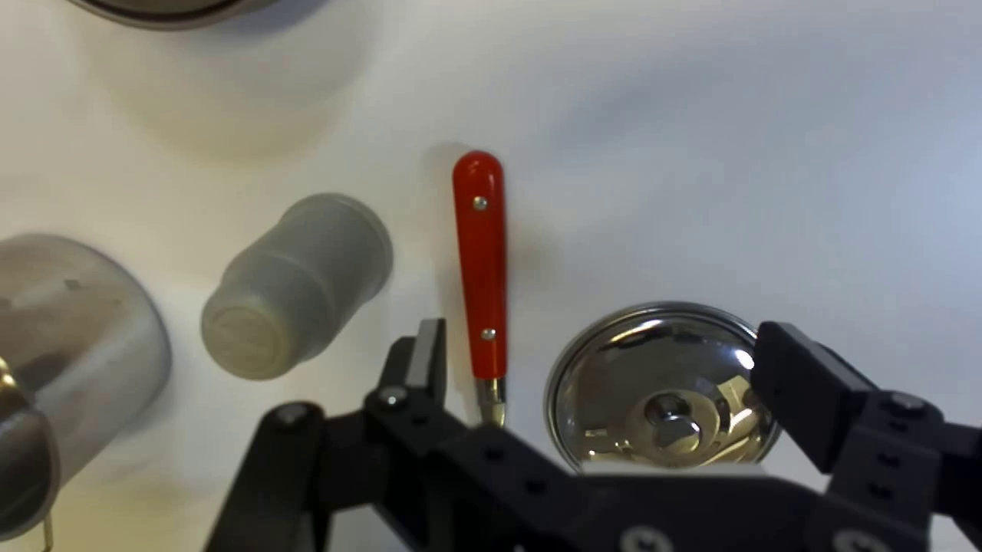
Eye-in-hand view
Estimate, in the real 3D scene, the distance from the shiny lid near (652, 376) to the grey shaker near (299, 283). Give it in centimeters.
About 13.4cm.
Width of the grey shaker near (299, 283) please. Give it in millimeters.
About 37mm.
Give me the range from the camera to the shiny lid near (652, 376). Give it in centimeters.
About 21.6cm.
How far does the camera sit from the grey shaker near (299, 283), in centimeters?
About 16.5cm.
